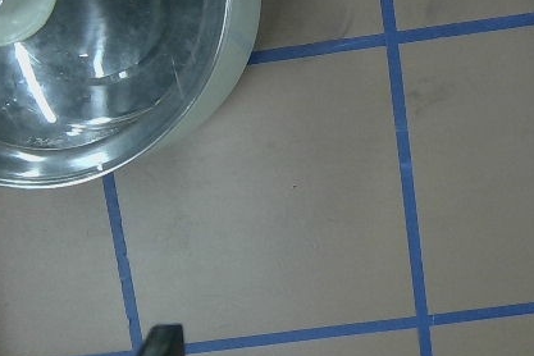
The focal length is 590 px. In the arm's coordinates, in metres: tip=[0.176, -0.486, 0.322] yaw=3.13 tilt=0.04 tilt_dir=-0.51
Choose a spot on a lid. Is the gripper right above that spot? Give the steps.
Lid: at (73, 73)
Spot straight below the gripper: (346, 156)
Error right in the image ≈ -0.182 m
Error up in the image ≈ 0.073 m
Image right, in the arm's axes = (cos(yaw), sin(yaw)) = (cos(3.13), sin(3.13)) = (-1.000, 0.012)
Image up, in the arm's axes = (-sin(yaw), cos(yaw)) = (-0.012, -1.000)
Move = error right × image right + error up × image up = -0.182 × (-1.000, 0.012) + 0.073 × (-0.012, -1.000) = (0.181, -0.075) m
New position = tip + move = (0.176, -0.486) + (0.181, -0.075) = (0.357, -0.561) m
Distance to move = √(0.181² + (-0.075)²) = 0.196 m
Lined up (within 0.02 m)? 0.196 ≥ 0.02, so no
